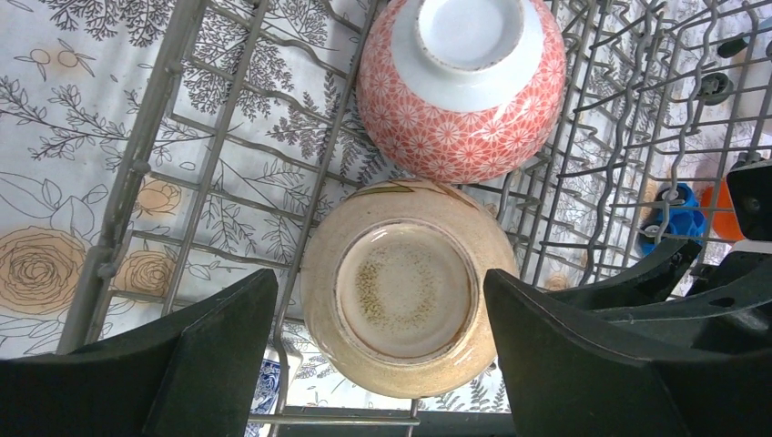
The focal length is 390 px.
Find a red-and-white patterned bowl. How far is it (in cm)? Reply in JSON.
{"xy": [459, 86], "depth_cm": 17.3}
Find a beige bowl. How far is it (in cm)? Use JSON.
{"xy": [406, 246], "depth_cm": 15.6}
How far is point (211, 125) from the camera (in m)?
0.198
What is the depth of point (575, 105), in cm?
34.2
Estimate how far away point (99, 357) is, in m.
0.061
